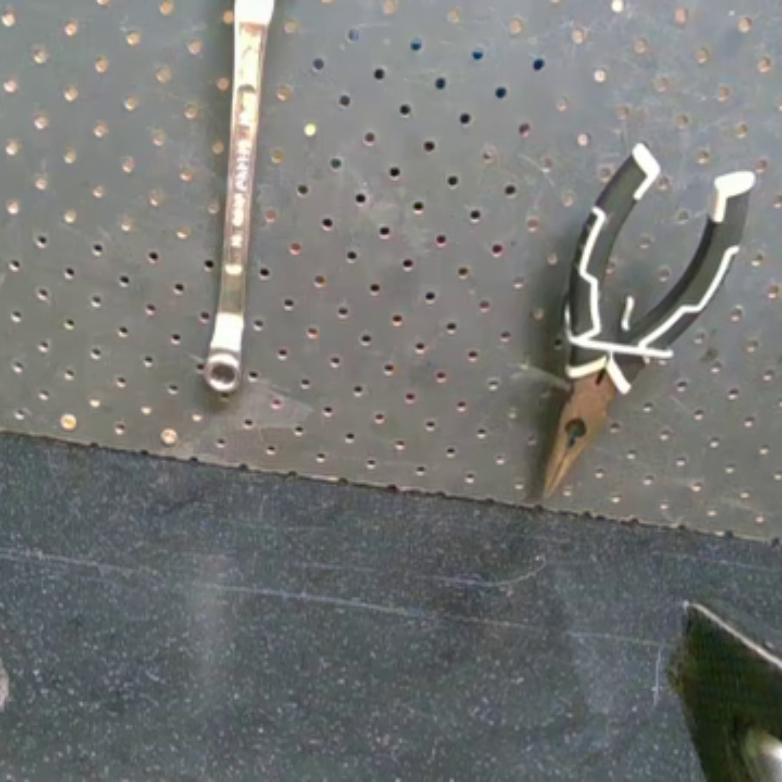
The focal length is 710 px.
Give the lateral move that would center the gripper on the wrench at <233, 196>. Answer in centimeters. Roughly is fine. About 5 cm to the left.
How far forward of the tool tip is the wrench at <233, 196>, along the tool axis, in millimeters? The wrench at <233, 196> is 240 mm ahead.
